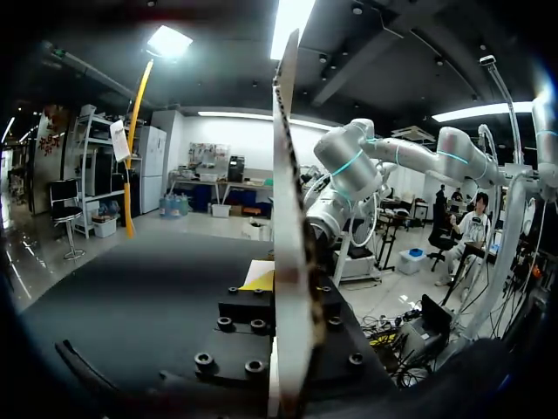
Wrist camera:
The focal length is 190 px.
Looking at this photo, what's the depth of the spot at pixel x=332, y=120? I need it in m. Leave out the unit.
4.61
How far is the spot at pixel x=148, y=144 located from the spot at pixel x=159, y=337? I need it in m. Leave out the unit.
4.09
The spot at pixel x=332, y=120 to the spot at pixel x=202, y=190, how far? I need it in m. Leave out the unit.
3.93
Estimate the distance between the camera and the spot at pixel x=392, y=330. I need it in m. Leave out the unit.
0.91
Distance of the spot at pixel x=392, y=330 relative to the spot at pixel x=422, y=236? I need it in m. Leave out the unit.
4.51
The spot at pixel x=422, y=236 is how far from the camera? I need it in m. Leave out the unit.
4.05
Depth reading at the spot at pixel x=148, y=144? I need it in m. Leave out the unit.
2.99
